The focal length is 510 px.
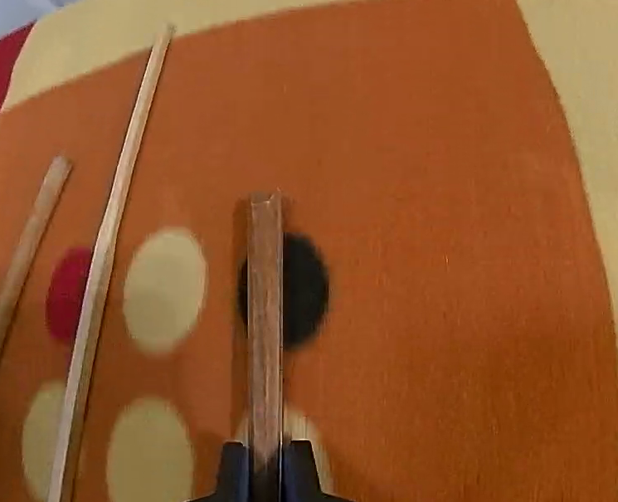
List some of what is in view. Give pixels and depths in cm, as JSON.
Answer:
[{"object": "wooden handle", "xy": [267, 306], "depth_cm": 13.8}]

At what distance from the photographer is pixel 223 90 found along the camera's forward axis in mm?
187

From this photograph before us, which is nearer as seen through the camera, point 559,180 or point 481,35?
point 559,180

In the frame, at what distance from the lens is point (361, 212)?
14.6 cm

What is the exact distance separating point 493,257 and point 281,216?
0.063m

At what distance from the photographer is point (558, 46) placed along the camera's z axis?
0.151 meters

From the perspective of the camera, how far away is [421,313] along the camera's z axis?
5.06 inches

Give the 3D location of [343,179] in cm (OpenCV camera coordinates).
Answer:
(1.0, -2.2, 15.3)

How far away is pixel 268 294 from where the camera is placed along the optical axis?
13.9 cm

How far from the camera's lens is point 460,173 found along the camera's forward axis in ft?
0.466

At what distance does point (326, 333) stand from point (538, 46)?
0.121 m

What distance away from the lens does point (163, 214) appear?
0.557 feet

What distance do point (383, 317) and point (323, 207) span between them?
39mm

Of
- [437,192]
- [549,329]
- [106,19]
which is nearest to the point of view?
[549,329]

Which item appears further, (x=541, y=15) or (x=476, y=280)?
(x=541, y=15)

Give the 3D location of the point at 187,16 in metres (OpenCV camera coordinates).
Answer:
(-0.053, -0.112, 0.218)

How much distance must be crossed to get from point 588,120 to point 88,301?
170 millimetres

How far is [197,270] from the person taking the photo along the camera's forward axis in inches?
6.10
